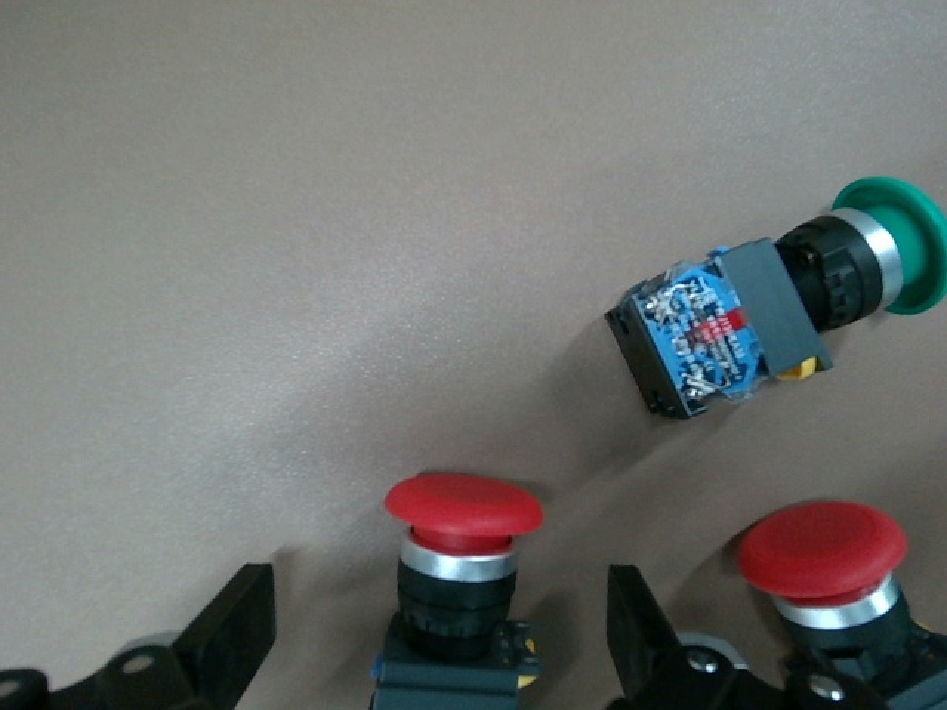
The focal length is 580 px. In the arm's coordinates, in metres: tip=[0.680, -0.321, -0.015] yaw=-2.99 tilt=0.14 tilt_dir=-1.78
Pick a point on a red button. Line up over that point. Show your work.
Red button: at (814, 553)
Where the gripper would land: (442, 578)
Offset right in the picture ≈ 0.095 m
Offset up in the picture ≈ 0.011 m
Picture right, in the arm's axes = (cos(yaw), sin(yaw)) = (cos(-2.99), sin(-2.99)) = (-0.989, -0.151)
Picture up, in the arm's axes = (-sin(yaw), cos(yaw)) = (0.151, -0.989)
Move = offset right × picture right + offset up × picture up = 0.095 × (-0.989, -0.151) + 0.011 × (0.151, -0.989) = (-0.092, -0.025) m
New position = tip + move = (0.680, -0.321) + (-0.092, -0.025) = (0.588, -0.346) m
Length of the move = √((-0.092)² + (-0.025)²) = 0.095 m
Lined up before the move (within 0.02 m)? 0.095 ≥ 0.02, so no
